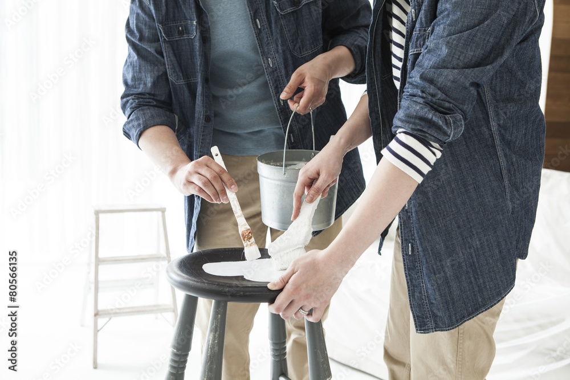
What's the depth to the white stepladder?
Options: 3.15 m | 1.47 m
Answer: 3.15 m
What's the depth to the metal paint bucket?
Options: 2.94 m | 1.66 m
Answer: 1.66 m
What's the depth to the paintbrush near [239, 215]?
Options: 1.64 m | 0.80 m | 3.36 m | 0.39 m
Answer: 1.64 m
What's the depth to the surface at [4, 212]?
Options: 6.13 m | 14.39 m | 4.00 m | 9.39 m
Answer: 4.00 m
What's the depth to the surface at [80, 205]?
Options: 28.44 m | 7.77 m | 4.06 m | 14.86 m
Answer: 4.06 m
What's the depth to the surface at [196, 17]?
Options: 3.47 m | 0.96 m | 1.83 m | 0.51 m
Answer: 1.83 m
